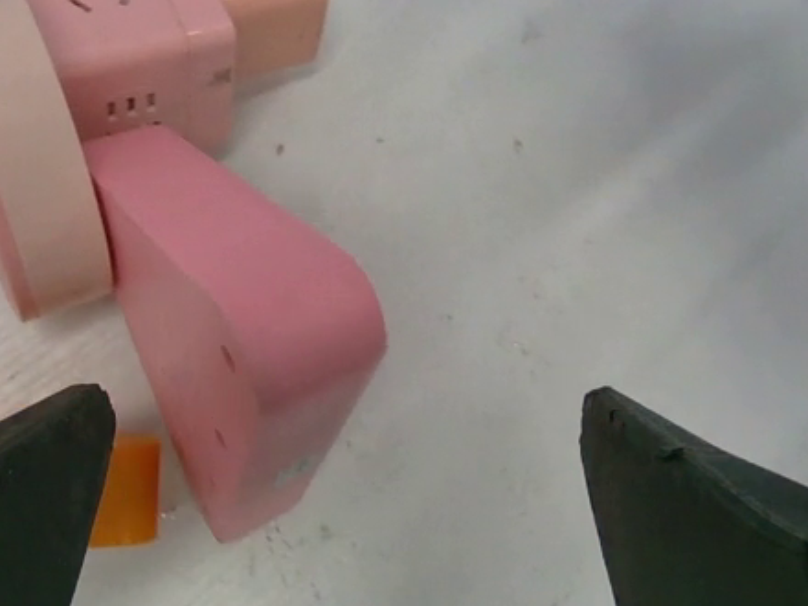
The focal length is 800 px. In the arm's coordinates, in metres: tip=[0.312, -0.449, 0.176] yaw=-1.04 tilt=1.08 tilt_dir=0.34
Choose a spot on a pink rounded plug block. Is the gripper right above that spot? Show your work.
Pink rounded plug block: pixel (246, 300)
Spot straight below the gripper: (327, 403)
Gap right in the picture ≈ -0.018 m
Gap up in the picture ≈ 0.020 m
Picture right, in the arm's axes = (cos(yaw), sin(yaw)) = (cos(-1.04), sin(-1.04)) = (0.506, -0.862)
Picture up, in the arm's axes = (-sin(yaw), cos(yaw)) = (0.862, 0.506)
Move = gap right * picture right + gap up * picture up = -0.018 * (0.506, -0.862) + 0.020 * (0.862, 0.506) = (0.008, 0.026) m
Target = tip + move = (0.312, -0.449) + (0.008, 0.026) = (0.320, -0.423) m
Distance to move = sqrt(0.008^2 + 0.026^2) = 0.027 m
Lined up (within 0.02 m)? 0.027 >= 0.02, so no
